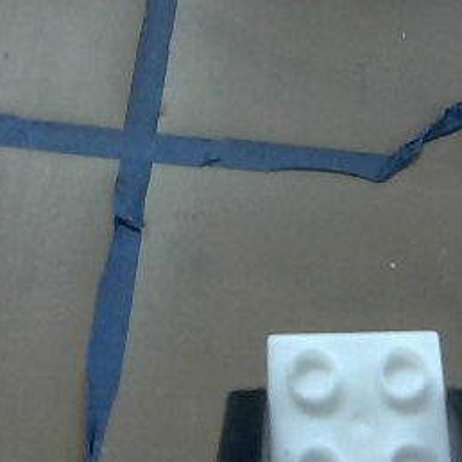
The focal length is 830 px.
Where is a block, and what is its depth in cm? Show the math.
Position in the image: (357, 407)
Edge pixels: (271, 431), (446, 424)
Size in the image = sqrt((446 - 271)**2 + (431 - 424)**2) = 175 px
Physical size ~ 3.1 cm
Depth = focal length * physical size / size in the image = 830 * 3.1 / 175 = 14.7 cm
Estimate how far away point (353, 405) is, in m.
0.15
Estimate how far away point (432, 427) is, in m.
0.15
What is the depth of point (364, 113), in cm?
27.0
